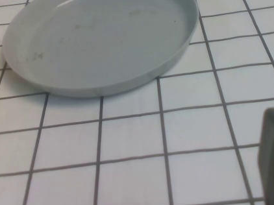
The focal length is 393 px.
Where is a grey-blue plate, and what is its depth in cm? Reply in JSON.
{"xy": [101, 31], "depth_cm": 40.0}
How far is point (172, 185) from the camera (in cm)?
25.9
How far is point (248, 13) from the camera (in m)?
0.39
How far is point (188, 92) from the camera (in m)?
0.32
